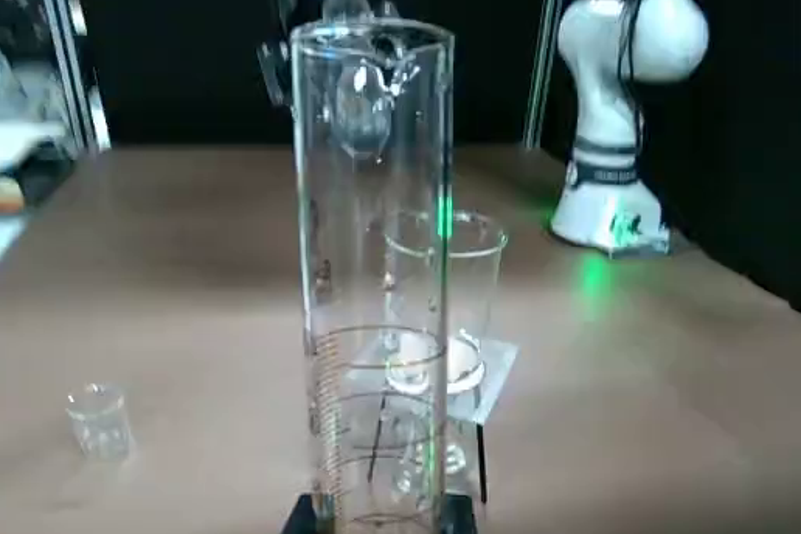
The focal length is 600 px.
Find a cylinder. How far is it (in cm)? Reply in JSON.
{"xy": [370, 79], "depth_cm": 10.5}
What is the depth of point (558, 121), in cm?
157.1
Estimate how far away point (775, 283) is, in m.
0.97
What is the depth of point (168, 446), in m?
0.60
